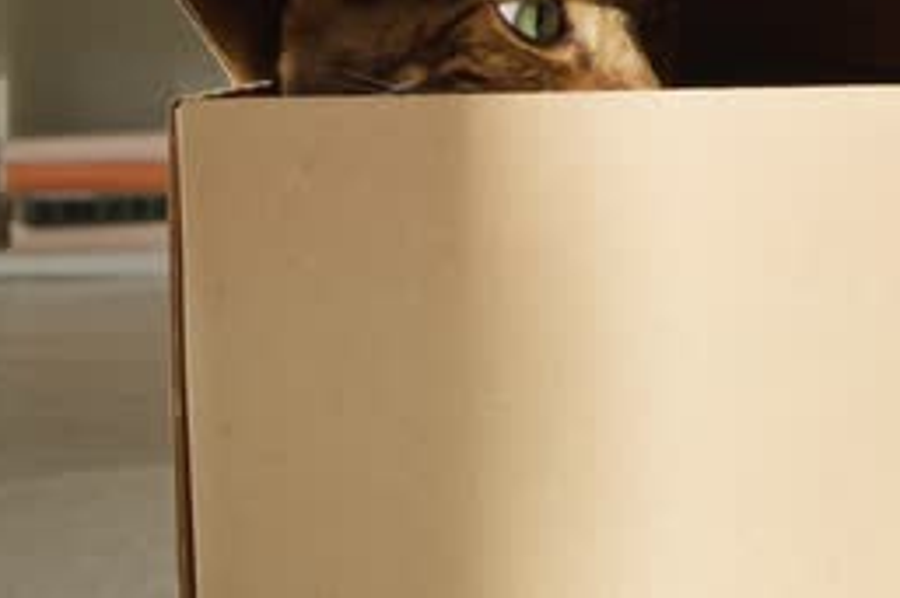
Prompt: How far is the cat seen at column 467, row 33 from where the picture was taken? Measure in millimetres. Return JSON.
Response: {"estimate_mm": 1121}

